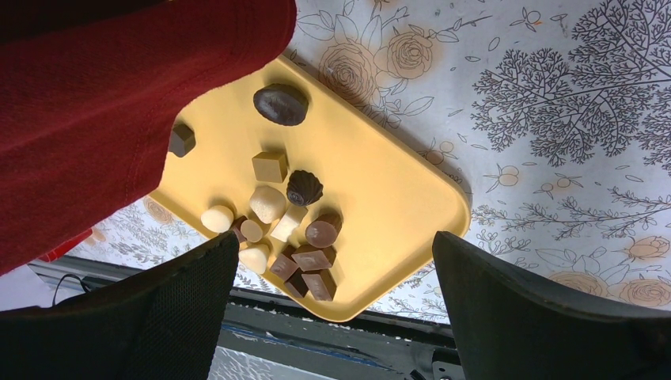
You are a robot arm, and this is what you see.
Q1. From the camera's view, to reach the chocolate located at column 280, row 102, which way must the yellow tray located at column 399, row 201 travel horizontally?
A) left B) right
A1. A

Q2. Judging by the image, which way, down or up, should the chocolate located at column 280, row 102 go to reach the yellow tray located at column 399, row 201?
A) down B) up
A2. A

Q3. Based on the image, is the chocolate located at column 280, row 102 more than 1.6 cm across?
A) Yes B) No
A3. A

